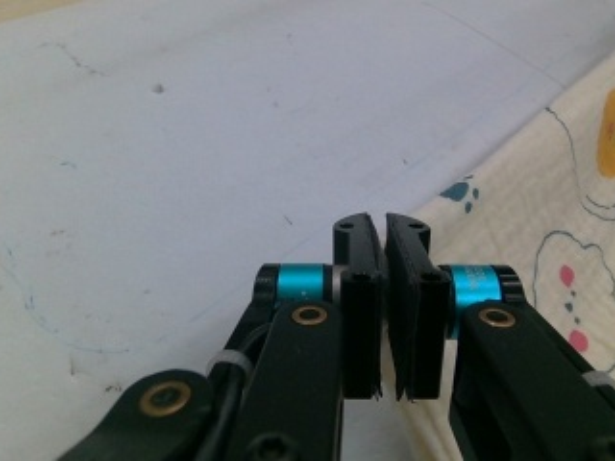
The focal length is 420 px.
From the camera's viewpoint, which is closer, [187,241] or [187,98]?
[187,241]

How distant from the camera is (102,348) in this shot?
14.2 cm

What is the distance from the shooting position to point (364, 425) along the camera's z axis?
0.431 feet

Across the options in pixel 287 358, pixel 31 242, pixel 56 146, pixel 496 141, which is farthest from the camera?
pixel 496 141

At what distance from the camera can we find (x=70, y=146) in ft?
0.625

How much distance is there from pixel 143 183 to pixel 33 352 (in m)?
0.075

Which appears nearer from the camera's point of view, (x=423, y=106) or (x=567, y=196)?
(x=567, y=196)

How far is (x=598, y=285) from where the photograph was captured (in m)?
0.161

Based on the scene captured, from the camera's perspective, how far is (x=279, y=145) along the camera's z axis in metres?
0.199

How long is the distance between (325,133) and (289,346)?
6.14 inches

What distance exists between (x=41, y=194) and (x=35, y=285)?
0.137 feet

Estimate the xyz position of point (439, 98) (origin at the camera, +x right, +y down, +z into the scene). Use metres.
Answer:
(0.073, -0.073, 0.227)

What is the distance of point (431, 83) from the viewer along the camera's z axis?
0.234 m

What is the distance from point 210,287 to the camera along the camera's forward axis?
6.14 inches

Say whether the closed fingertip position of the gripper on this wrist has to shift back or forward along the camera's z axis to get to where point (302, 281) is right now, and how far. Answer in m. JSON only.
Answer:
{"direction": "back", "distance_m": 0.026}

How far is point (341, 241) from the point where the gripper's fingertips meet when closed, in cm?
1.3

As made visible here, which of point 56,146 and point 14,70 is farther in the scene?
point 14,70

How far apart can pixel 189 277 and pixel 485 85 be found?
0.644 feet

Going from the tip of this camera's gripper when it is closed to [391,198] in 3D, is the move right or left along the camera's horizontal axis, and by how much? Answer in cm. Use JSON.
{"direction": "right", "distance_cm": 2.0}

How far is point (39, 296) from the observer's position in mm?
151

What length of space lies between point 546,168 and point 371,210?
0.079 metres

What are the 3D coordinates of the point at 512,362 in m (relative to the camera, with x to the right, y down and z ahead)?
(0.030, 0.019, 0.058)

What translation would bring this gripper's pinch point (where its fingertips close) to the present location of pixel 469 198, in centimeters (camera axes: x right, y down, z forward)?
(4.6, -2.0, 4.7)

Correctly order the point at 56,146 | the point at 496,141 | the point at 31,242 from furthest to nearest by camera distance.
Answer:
the point at 496,141, the point at 56,146, the point at 31,242

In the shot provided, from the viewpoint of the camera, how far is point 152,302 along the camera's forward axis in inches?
5.97

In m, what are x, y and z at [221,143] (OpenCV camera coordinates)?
(-0.039, -0.041, 0.197)

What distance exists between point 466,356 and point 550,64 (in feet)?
0.853
